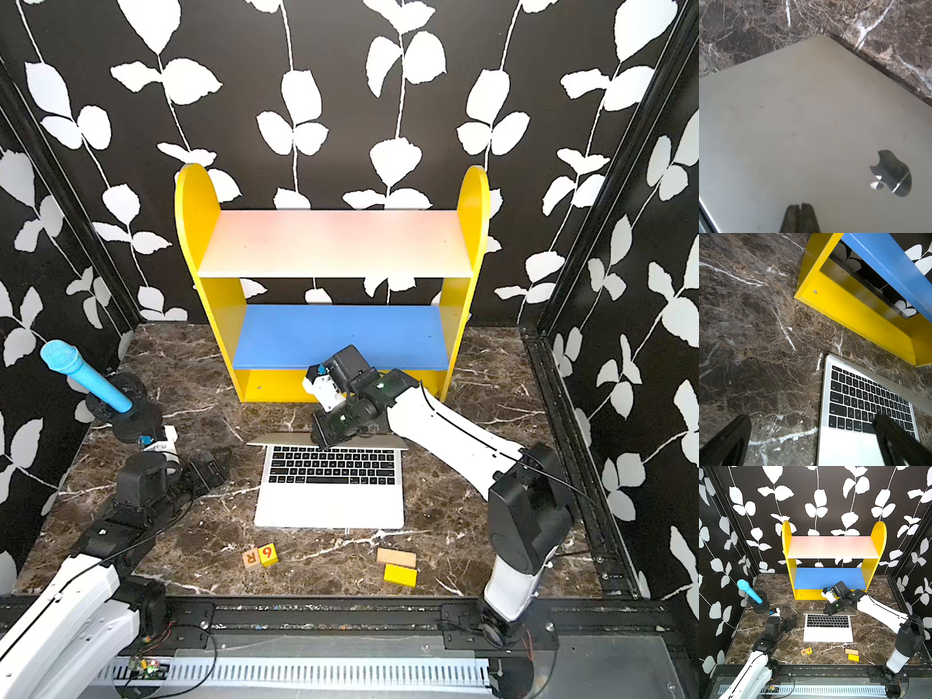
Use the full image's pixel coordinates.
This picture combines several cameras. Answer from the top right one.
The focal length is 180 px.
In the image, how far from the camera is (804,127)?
13.6 centimetres

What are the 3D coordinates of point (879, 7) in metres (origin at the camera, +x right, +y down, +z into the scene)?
(0.079, -0.129, 0.230)

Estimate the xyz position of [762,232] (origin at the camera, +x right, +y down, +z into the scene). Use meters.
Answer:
(-0.027, 0.054, 0.090)

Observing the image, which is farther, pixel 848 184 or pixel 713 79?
pixel 713 79

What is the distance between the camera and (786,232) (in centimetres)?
7.2

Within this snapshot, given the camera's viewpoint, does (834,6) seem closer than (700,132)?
No

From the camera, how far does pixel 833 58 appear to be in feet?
0.689

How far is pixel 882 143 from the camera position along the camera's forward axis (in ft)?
0.492

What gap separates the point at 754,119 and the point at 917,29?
0.209 meters

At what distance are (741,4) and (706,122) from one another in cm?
27.8

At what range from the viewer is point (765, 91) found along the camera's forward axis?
14.7 cm

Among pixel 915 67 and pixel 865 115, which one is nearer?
pixel 865 115

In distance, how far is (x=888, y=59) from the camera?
0.750ft

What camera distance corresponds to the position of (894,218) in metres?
0.116

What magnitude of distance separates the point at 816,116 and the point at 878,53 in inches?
5.42

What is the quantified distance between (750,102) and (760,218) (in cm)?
7.7

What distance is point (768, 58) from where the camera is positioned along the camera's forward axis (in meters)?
0.175

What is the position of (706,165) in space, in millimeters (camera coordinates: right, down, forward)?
(-65, 27, 101)

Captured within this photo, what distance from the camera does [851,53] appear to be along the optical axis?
23.4 cm

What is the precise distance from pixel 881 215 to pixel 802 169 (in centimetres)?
5.3

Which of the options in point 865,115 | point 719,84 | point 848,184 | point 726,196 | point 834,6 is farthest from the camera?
point 834,6

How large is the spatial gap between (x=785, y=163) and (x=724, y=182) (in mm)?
37

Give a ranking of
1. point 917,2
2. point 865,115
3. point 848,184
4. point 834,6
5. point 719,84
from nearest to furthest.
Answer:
point 848,184 < point 719,84 < point 865,115 < point 917,2 < point 834,6
